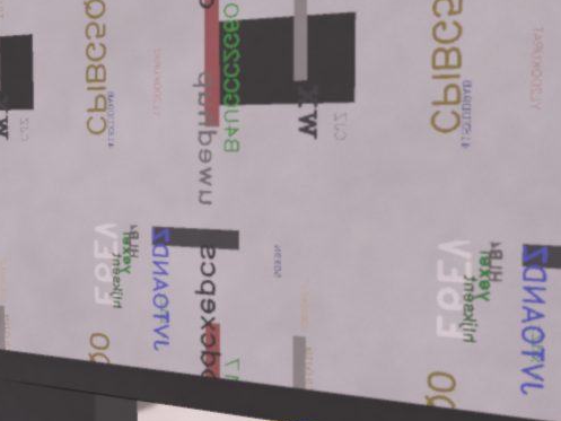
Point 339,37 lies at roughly 9 in from the camera.
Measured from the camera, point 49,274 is 11 in away.
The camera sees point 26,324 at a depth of 12 in.
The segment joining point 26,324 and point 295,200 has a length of 5 in.
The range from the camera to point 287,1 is 10 in.
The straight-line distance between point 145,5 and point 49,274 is 4 in.
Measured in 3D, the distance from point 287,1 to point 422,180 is 3 in.
